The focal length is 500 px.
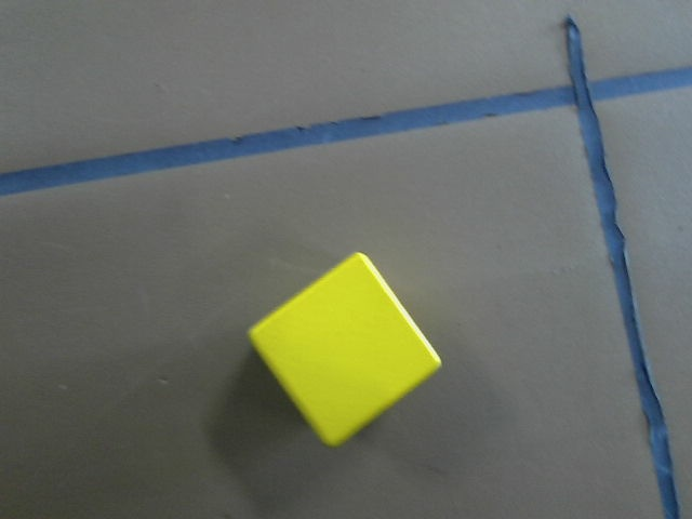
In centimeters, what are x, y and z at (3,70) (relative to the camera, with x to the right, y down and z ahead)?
(-15.1, -8.5, 22.0)

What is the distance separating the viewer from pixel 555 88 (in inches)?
9.36

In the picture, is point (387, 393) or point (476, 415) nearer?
point (387, 393)

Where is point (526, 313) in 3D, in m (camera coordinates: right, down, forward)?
(0.081, 0.023, 0.228)

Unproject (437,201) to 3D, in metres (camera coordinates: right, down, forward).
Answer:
(0.041, -0.028, 0.229)

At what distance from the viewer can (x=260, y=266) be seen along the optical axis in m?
0.221

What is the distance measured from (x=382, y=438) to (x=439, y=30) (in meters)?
0.188

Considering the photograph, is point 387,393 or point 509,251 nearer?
point 387,393

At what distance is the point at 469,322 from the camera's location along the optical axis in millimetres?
225

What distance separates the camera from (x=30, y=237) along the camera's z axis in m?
0.215

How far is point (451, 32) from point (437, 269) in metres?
0.112

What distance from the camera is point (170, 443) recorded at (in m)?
0.212

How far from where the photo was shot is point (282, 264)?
0.727 feet

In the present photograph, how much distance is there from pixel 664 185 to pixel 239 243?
0.200 metres

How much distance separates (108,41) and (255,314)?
0.139m

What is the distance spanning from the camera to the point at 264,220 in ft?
0.731

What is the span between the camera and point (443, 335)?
0.735ft

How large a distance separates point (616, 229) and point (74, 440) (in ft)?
0.844

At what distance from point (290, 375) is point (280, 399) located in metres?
0.054

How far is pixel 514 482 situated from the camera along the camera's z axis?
221 mm
